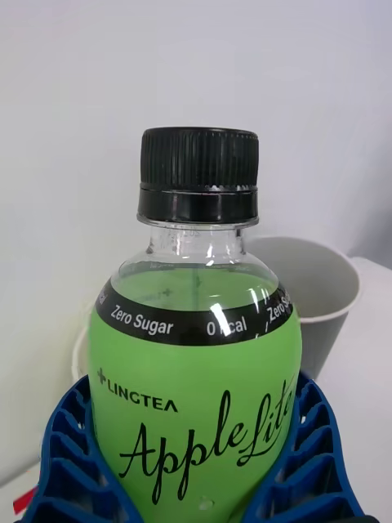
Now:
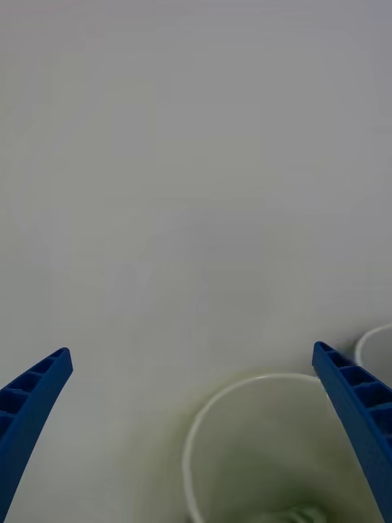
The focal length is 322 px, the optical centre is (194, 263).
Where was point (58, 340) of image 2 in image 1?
out of view
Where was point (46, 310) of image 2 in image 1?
out of view
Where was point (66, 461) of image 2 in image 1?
out of view
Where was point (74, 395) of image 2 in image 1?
out of view
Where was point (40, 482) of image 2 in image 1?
out of view
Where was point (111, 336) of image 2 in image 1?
out of view
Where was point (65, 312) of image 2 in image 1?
out of view
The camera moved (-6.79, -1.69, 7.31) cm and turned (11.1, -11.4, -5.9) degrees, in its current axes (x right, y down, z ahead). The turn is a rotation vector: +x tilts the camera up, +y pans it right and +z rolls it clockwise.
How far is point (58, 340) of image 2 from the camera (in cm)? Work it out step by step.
Match in image 1: out of view, so can't triangulate
Depth ≈ 26.7 cm
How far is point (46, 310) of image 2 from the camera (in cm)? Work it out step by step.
Match in image 1: out of view, so can't triangulate
Depth ≈ 25.9 cm
